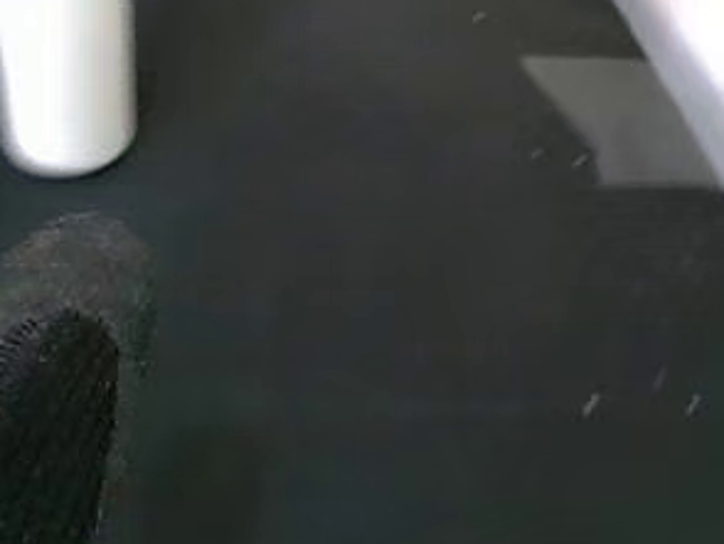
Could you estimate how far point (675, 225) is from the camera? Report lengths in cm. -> 27.7 cm
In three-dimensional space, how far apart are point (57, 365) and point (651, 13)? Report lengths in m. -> 0.339 m
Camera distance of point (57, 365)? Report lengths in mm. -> 78 mm
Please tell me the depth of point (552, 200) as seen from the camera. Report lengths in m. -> 0.275 m
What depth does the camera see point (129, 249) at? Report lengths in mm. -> 97 mm
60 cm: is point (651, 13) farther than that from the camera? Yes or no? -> no
